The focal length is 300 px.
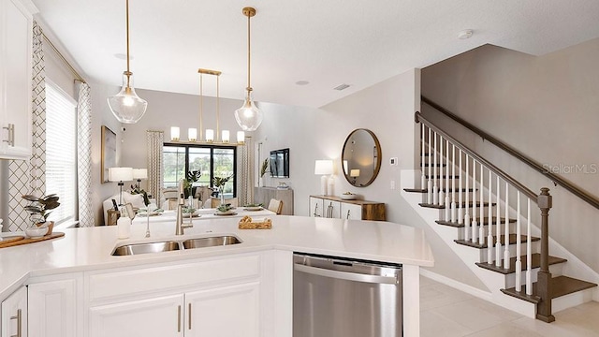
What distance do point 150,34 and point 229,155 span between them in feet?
23.4

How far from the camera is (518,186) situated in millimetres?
2871

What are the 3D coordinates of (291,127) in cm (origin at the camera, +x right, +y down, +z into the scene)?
(-20, -103, 765)

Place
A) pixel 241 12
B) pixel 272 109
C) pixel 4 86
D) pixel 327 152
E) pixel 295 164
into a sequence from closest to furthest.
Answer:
1. pixel 4 86
2. pixel 241 12
3. pixel 327 152
4. pixel 295 164
5. pixel 272 109

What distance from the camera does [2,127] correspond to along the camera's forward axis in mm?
1631

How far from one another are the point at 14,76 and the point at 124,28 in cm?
137

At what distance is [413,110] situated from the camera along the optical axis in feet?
13.0

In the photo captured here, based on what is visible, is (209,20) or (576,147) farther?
(576,147)

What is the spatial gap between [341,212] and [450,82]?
2740mm

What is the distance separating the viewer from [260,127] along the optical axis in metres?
10.0

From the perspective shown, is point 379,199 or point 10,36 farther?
point 379,199

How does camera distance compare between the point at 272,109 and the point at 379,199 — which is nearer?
the point at 379,199

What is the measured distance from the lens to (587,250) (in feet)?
10.5

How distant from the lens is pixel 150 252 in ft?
6.57

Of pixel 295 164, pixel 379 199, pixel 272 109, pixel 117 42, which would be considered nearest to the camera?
pixel 117 42

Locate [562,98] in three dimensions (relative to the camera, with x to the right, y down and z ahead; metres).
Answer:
(3.03, -0.80, 3.46)

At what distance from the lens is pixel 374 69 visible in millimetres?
4000

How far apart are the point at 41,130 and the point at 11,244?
3.99 ft

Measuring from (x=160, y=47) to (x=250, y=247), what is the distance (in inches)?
103

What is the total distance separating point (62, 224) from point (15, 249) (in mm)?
2017

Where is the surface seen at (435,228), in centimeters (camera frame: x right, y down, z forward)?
(163, 72, 362)

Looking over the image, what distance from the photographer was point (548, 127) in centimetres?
359

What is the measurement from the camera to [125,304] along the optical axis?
1.56 metres
